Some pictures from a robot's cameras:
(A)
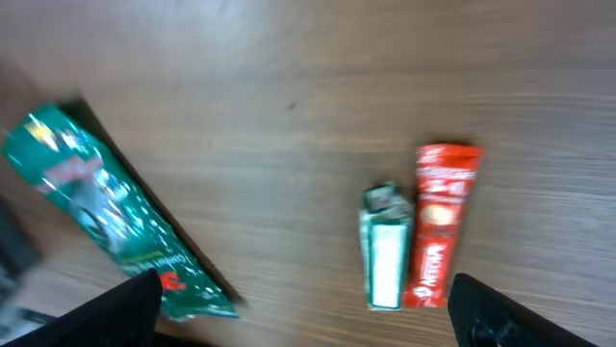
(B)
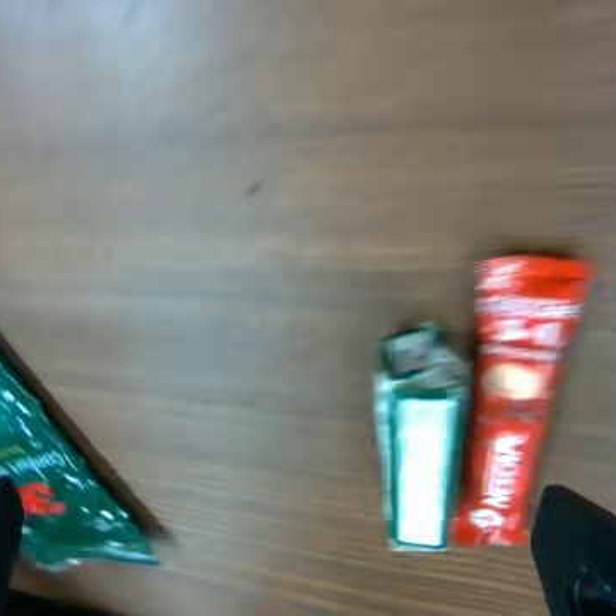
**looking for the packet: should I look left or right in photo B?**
right

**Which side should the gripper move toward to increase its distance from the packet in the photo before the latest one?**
left

